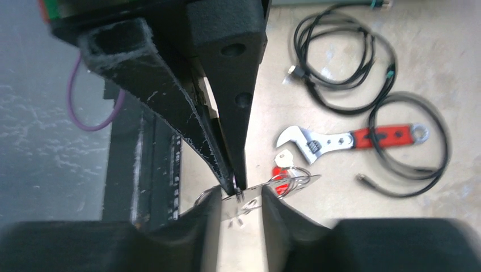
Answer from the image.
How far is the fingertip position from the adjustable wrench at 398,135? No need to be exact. about 36 centimeters
